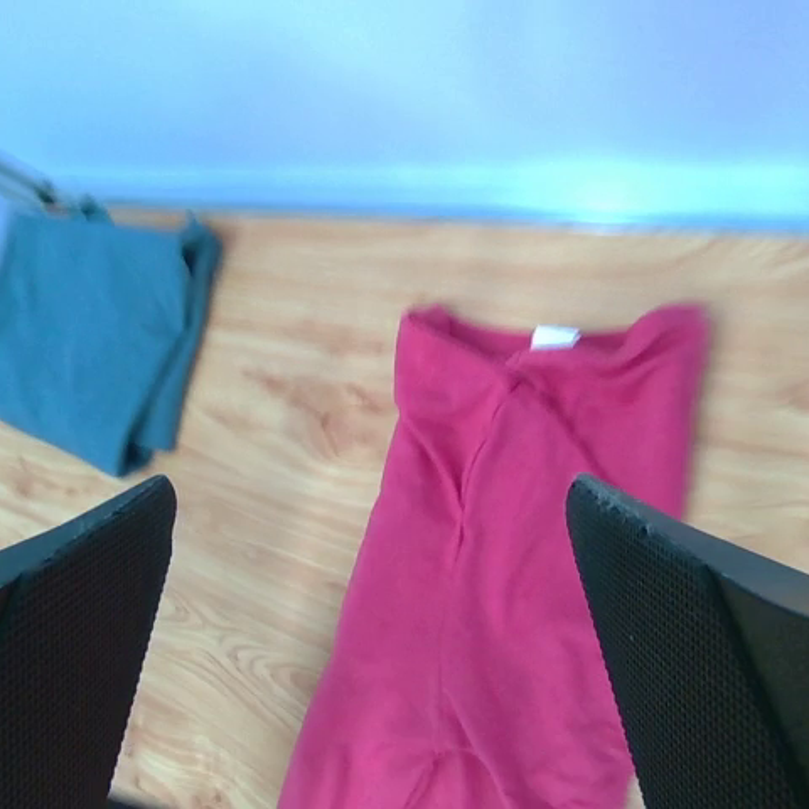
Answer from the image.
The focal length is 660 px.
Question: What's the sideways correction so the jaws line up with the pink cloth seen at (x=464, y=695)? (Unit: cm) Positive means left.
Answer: -5.2

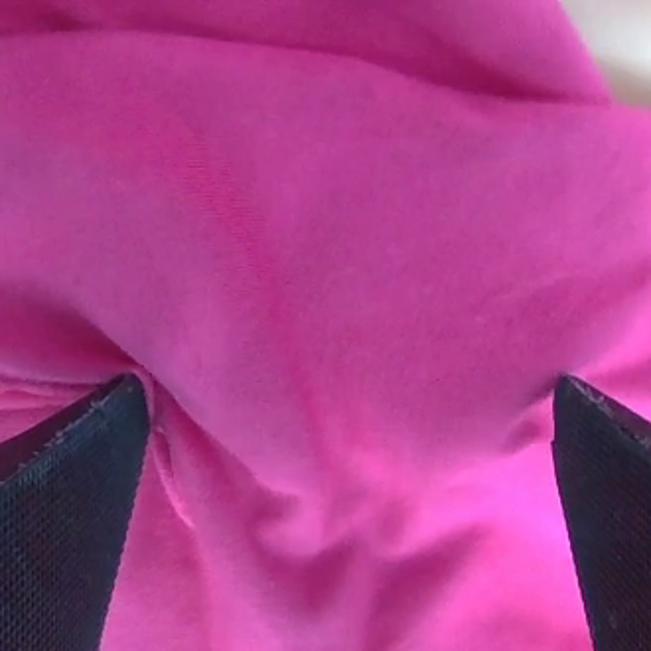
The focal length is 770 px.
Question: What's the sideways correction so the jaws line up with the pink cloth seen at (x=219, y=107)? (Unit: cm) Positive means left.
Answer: 2.0

